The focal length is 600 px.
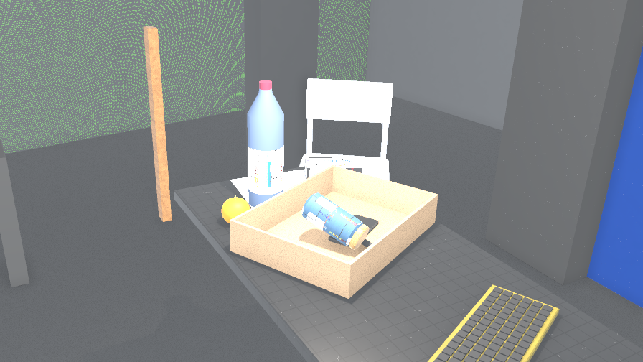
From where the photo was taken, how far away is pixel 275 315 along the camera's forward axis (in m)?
1.11

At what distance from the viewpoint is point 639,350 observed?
1031 millimetres

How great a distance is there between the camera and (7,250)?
262.3 centimetres

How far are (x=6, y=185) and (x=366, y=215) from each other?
5.861ft

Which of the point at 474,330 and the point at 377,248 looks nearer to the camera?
the point at 474,330

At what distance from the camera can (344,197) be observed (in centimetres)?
156.2

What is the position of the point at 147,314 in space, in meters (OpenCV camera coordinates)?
(-0.742, 0.567, 2.549)

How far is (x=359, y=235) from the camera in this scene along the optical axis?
1.26 metres

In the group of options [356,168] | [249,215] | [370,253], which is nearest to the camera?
[370,253]

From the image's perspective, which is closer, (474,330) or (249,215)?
(474,330)

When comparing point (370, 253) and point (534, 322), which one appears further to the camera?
point (370, 253)

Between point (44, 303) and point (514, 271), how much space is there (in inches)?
83.43

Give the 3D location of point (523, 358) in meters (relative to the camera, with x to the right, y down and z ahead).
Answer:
(0.331, 0.291, 0.979)

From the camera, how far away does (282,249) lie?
1203 millimetres

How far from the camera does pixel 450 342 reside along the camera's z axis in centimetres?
100.7

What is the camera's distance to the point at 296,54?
2883 mm

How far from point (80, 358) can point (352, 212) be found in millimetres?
1413

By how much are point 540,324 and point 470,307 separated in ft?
0.42

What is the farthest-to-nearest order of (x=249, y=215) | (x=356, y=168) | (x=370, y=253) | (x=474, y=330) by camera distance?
(x=356, y=168) → (x=249, y=215) → (x=370, y=253) → (x=474, y=330)

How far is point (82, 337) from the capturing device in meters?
2.40

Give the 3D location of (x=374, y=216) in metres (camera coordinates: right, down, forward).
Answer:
(0.131, 0.087, 1.464)

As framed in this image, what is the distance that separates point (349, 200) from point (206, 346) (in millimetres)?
1151

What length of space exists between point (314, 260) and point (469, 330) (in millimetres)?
316
